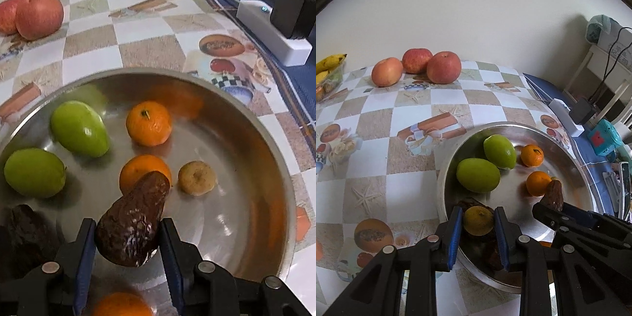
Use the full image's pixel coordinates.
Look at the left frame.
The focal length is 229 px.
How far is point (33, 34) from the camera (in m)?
0.267
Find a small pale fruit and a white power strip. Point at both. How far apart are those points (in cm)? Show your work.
Small pale fruit: pixel (197, 178), depth ≈ 14.7 cm
White power strip: pixel (271, 30), depth ≈ 19.3 cm
Gap in the image plane ≈ 21.1 cm
Depth gap = 19.3 - 14.7 = 4.6 cm
Distance = √(gap in the image plane² + depth gap²) = √(21.1² + 4.6²) = 21.6 cm
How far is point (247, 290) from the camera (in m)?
0.067
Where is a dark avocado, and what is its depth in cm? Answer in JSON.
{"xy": [32, 234], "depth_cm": 14.2}
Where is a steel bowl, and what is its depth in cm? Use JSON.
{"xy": [256, 149], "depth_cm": 14.4}
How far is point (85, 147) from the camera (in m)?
0.171
